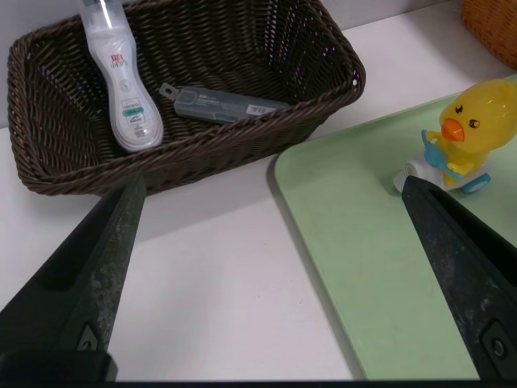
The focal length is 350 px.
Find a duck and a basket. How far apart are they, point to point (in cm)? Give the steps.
Duck: at (482, 120), depth: about 25.4 cm
Basket: at (264, 49), depth: about 42.2 cm
Difference in the image plane: about 19.5 cm
Depth difference = 42.2 - 25.4 = 16.8 cm
Straight-line distance = sqrt(difference in the image plane^2 + depth difference^2) = sqrt(19.5^2 + 16.8^2) = 25.7 cm
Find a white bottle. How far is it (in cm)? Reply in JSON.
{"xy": [135, 117], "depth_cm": 34.1}
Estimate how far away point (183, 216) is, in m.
0.35
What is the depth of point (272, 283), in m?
0.31
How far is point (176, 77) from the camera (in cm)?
41.6
